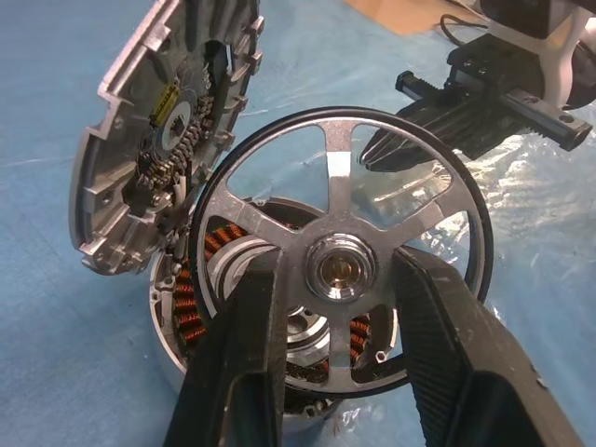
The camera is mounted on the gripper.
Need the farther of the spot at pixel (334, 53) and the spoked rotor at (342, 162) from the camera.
spot at pixel (334, 53)
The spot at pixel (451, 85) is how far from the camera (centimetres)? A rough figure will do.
22
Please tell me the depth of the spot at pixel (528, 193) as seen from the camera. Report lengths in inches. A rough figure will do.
13
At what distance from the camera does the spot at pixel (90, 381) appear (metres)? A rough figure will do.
0.14
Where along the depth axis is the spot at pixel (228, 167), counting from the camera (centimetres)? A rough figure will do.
10
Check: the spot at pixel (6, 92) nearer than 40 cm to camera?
yes
